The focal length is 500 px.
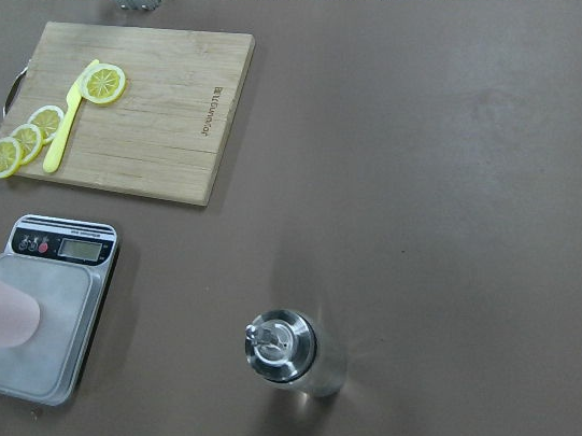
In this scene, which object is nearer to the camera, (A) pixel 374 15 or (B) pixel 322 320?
(B) pixel 322 320

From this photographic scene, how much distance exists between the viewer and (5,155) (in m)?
0.663

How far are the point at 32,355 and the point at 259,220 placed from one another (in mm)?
288

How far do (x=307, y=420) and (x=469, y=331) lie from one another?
18.3 centimetres

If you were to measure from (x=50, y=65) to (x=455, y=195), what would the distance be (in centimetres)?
58.1

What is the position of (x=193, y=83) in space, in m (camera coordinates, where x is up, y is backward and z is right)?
(0.173, -0.643, -0.126)

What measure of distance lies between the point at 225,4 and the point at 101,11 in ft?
0.630

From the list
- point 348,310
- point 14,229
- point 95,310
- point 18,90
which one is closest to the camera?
point 348,310

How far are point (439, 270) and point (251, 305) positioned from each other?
0.669 feet

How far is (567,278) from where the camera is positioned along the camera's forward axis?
1.578 ft

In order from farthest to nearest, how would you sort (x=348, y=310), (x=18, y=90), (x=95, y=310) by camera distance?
(x=18, y=90) → (x=95, y=310) → (x=348, y=310)

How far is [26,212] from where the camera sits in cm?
64.9

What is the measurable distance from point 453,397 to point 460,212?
0.615 feet

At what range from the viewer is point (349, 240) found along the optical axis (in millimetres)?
544

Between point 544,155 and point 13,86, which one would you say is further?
point 13,86

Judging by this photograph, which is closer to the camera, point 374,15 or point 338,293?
point 338,293

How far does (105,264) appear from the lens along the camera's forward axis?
58.2 centimetres

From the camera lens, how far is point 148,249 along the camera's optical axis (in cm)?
59.5

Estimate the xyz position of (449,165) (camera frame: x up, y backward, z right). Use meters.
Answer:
(0.058, -0.546, 0.175)

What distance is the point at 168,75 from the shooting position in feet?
2.153

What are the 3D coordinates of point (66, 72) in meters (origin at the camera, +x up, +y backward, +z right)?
(0.202, -0.700, -0.312)

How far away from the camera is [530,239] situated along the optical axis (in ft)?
1.643

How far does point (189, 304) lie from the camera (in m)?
0.560
